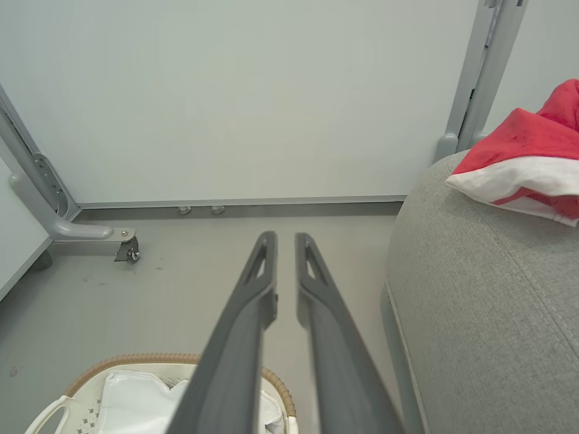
**Question:** Is the separation between the surface at (420, 259) and the camera under 20 centimetres?
**Answer:** No

**Question:** Checking: how far is the surface at (211, 87) from my camera right now? Answer in cm.
**Answer:** About 58.9 centimetres.

**Question:** Work out how far the surface at (286, 201) is from the camera's viewpoint. Answer in cm.
**Answer:** It's about 76.6 centimetres away.

**Question:** Give me the depth of the surface at (9, 174). Answer in cm.
**Answer:** It's about 58.1 centimetres away.

